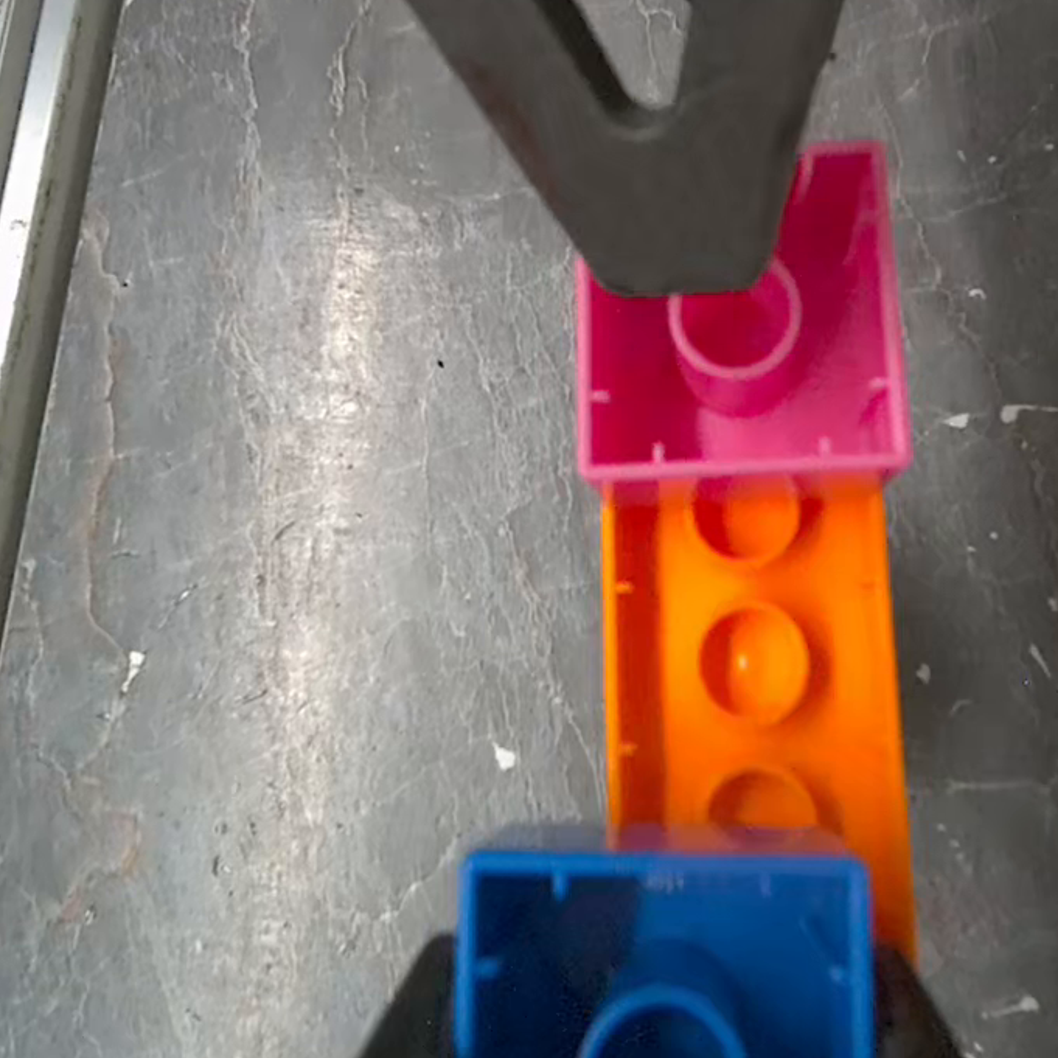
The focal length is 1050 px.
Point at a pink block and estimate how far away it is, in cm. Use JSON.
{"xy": [758, 378], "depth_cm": 10.0}
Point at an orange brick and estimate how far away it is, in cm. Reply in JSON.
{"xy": [749, 572], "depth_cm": 11.0}
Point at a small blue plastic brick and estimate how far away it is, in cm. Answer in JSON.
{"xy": [665, 1013], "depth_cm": 8.4}
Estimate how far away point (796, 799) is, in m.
0.11
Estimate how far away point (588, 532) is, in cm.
25.0
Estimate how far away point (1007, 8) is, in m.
0.27
